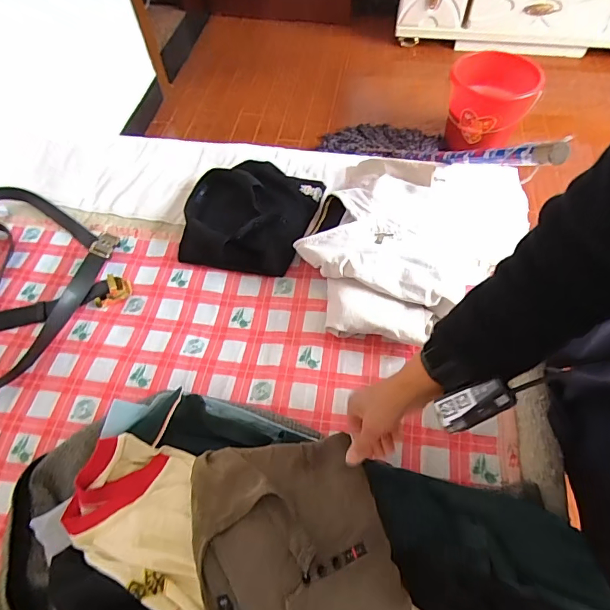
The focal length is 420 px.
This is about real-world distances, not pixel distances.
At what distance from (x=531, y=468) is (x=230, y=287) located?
54.7cm

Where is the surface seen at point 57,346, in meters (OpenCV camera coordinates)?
(-0.416, 0.071, 0.700)

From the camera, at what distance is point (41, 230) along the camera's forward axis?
850mm

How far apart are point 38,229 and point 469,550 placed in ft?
3.052

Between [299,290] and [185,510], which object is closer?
[185,510]

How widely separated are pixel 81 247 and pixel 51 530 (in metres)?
0.501

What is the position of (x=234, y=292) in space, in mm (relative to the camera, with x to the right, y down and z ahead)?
(-129, -23, 759)

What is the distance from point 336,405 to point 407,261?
25.4cm

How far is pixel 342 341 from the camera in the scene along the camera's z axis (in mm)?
684

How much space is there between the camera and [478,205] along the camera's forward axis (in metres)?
0.840

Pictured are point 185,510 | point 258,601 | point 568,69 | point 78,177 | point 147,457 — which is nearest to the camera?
point 258,601

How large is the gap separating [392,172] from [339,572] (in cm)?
65.1

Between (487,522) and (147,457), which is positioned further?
(147,457)

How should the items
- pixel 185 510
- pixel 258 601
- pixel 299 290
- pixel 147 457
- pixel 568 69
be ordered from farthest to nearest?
pixel 568 69 → pixel 299 290 → pixel 147 457 → pixel 185 510 → pixel 258 601

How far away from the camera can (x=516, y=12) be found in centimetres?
171.9

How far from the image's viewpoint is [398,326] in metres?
0.646

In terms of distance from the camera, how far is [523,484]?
55.6 centimetres

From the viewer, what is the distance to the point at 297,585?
1.331ft

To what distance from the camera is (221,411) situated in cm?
57.9

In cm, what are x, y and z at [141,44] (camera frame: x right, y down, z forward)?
(-67.8, -108.0, 172.4)

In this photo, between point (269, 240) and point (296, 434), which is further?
point (269, 240)

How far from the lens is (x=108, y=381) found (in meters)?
0.659

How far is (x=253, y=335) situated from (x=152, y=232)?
31.6 cm
